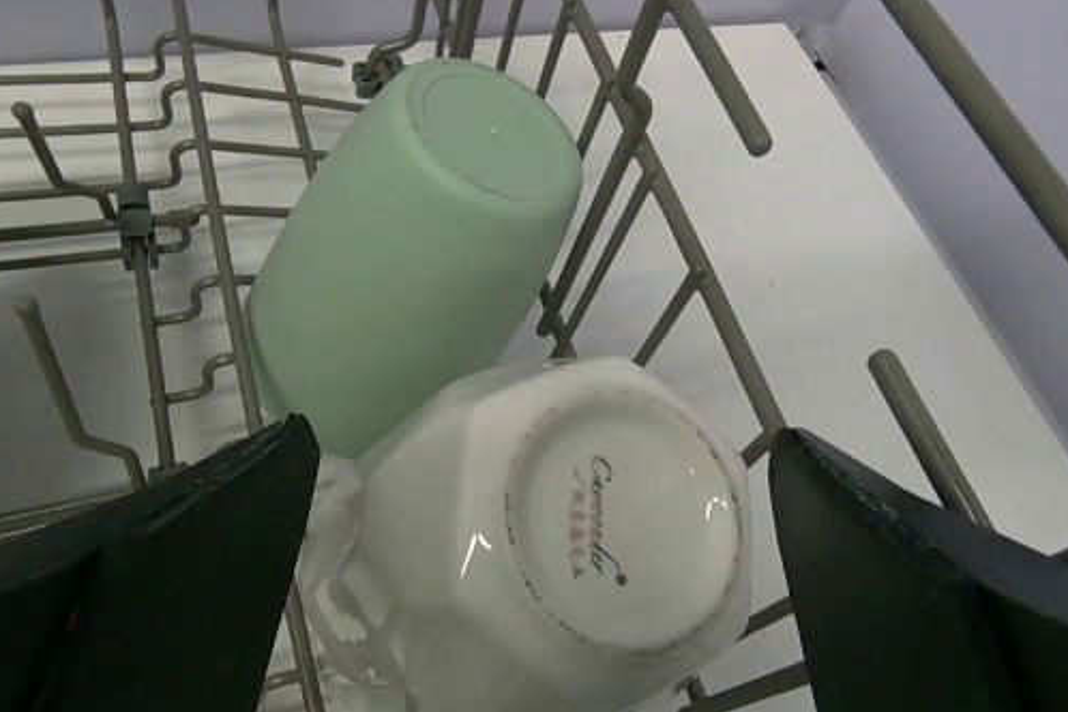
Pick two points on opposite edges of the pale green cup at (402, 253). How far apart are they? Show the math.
Real span ≈ 6.4 cm
Opposite edges: (303, 194), (518, 323)
Span in pixels = √((518 − 303)² + (323 − 194)²) = 251 px
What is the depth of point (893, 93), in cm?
51.0
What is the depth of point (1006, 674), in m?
0.069
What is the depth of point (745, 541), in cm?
15.3
